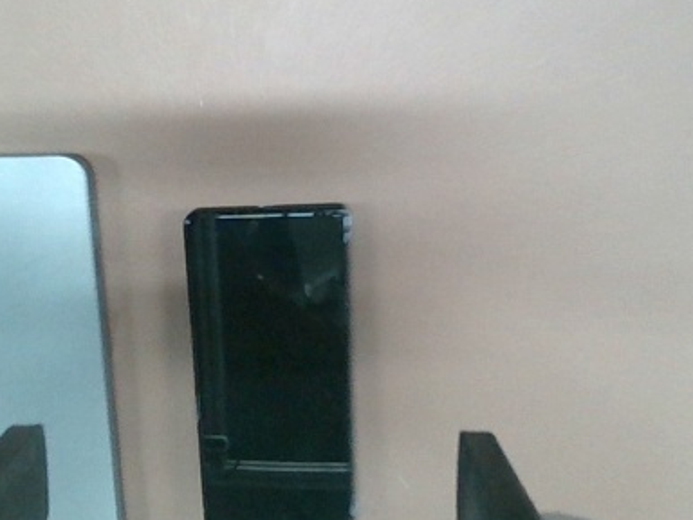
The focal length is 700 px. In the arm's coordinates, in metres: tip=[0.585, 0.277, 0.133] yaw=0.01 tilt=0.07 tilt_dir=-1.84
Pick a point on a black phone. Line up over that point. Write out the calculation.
Black phone: at (267, 269)
Spot straight below the gripper: (283, 277)
Error right in the image ≈ -0.006 m
Error up in the image ≈ 0.003 m
Image right, in the arm's axes = (cos(yaw), sin(yaw)) = (cos(0.01), sin(0.01)) = (1.000, 0.010)
Image up, in the arm's axes = (-sin(yaw), cos(yaw)) = (-0.010, 1.000)
Move = error right × image right + error up × image up = -0.006 × (1.000, 0.010) + 0.003 × (-0.010, 1.000) = (-0.006, 0.003) m
New position = tip + move = (0.585, 0.277) + (-0.006, 0.003) = (0.579, 0.280) m
Length of the move = √((-0.006)² + 0.003²) = 0.007 m
Lined up before the move (within 0.02 m)? 0.007 < 0.02, so yes
